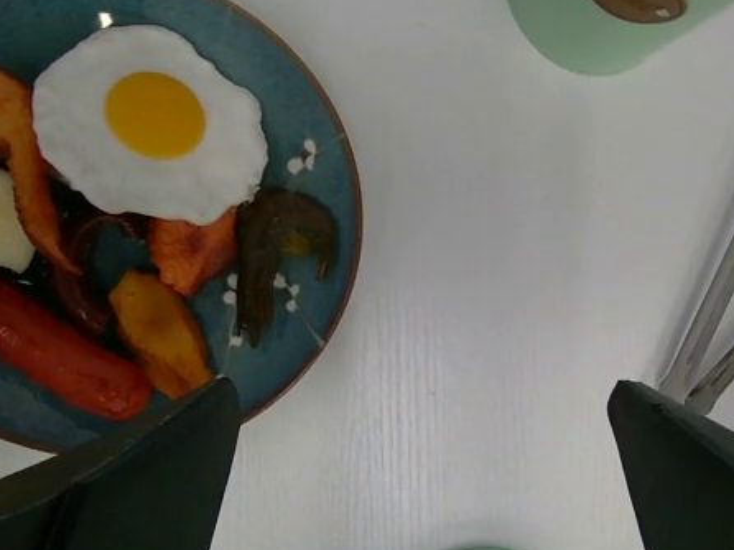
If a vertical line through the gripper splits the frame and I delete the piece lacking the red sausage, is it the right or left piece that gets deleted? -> right
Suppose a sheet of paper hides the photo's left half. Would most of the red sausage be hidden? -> yes
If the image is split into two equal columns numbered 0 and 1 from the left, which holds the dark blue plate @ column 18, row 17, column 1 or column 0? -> column 0
